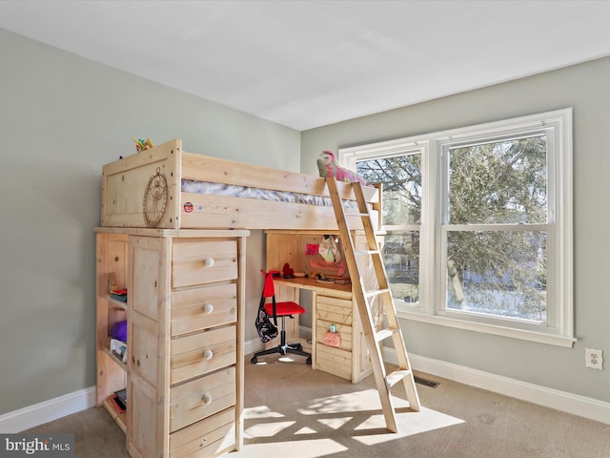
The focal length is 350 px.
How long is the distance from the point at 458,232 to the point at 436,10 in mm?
1805

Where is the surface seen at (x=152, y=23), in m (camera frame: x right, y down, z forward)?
(-0.89, -1.20, 2.02)

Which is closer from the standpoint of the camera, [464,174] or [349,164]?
[464,174]

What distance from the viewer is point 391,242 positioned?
136 inches

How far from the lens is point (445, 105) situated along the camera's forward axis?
3.07 m

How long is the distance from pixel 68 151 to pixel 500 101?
10.7 feet

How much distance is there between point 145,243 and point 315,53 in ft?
5.39

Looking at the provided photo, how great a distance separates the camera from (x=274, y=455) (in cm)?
198

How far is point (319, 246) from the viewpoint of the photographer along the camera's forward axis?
3564mm

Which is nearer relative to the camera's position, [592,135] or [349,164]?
[592,135]

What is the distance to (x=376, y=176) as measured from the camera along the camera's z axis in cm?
363

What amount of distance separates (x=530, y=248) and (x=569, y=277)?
32 centimetres

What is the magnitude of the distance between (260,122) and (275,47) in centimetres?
145

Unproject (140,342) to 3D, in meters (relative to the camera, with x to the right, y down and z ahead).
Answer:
(-0.91, 0.62, 1.91)

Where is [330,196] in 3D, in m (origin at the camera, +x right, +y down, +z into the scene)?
(0.19, -0.25, 2.63)

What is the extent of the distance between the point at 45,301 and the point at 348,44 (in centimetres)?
259

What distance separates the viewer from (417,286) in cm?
328

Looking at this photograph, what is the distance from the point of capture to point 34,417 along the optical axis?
2.21 m

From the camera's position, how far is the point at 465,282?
300 centimetres

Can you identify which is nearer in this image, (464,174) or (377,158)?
(464,174)

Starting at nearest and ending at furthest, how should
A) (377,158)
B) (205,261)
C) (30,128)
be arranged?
(205,261) → (30,128) → (377,158)

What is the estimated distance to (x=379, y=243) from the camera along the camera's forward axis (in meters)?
3.27

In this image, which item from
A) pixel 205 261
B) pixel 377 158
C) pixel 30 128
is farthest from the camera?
pixel 377 158
